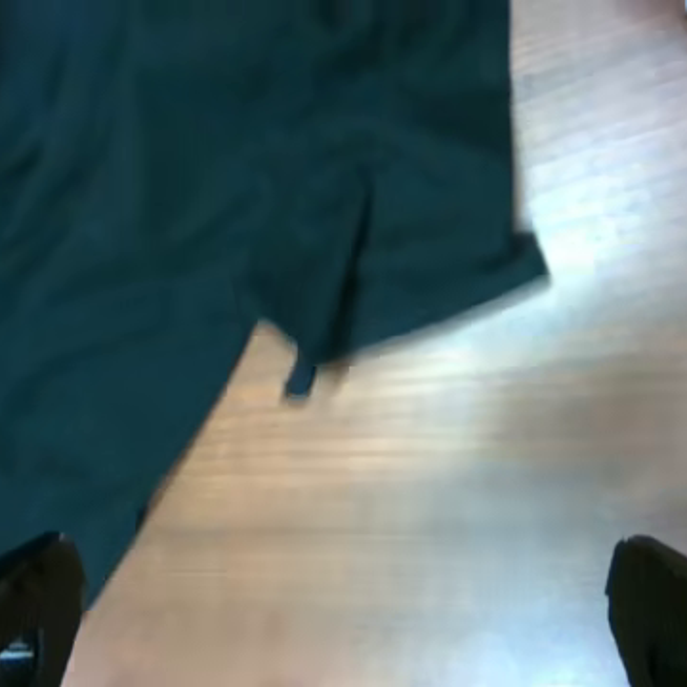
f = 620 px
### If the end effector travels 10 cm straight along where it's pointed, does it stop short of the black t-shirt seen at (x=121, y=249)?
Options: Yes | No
Yes

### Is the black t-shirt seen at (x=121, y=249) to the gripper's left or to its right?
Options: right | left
left

